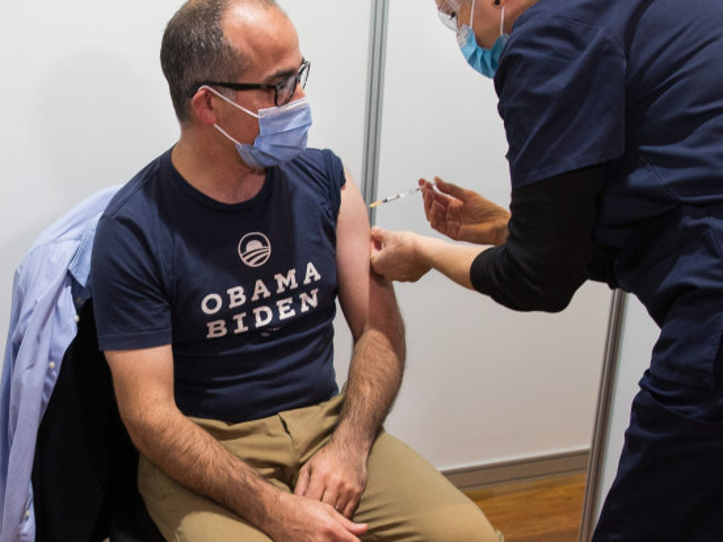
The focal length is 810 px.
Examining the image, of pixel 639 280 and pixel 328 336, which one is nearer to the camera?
pixel 639 280

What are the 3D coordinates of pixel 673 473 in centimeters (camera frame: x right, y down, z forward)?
(45, 29, 117)

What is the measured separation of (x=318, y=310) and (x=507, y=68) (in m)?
0.68

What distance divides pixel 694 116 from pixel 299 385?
88 centimetres

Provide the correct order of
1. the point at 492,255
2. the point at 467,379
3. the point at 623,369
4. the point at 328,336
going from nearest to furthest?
the point at 492,255, the point at 328,336, the point at 623,369, the point at 467,379

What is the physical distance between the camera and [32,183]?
189 centimetres

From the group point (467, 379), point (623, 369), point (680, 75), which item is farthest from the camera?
point (467, 379)

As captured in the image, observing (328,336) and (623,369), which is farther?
(623,369)

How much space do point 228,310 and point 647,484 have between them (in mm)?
774

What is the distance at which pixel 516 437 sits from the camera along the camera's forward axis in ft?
8.77

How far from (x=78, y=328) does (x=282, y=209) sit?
442 millimetres

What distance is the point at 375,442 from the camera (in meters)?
1.64

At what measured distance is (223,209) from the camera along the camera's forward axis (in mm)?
1517

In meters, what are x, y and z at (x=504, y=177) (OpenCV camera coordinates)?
(0.42, -0.27, 2.38)

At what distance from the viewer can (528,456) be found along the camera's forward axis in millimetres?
2708

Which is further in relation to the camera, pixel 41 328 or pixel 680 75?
pixel 41 328

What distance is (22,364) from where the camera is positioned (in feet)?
4.71

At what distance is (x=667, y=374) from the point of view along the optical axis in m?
1.15

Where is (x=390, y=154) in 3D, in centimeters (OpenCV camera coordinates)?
(8, -32, 220)

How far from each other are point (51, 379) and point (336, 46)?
3.58 ft

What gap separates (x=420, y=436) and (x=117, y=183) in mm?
1188

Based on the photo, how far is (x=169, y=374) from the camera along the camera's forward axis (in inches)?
57.1

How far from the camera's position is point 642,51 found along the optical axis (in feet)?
3.54
